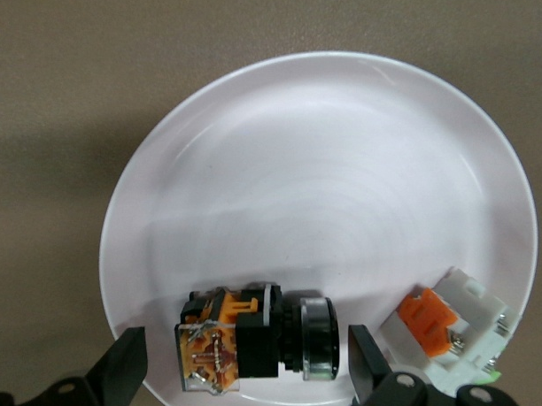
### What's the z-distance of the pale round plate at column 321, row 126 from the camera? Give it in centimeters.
14.3 centimeters.

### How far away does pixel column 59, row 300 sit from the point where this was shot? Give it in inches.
6.3 inches.

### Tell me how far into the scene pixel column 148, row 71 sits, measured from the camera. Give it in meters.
0.138 meters.

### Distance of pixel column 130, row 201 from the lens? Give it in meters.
0.137 meters.

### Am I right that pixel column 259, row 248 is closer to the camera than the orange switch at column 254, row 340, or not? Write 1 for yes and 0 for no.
0

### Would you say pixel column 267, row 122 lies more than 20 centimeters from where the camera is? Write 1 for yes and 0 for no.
0

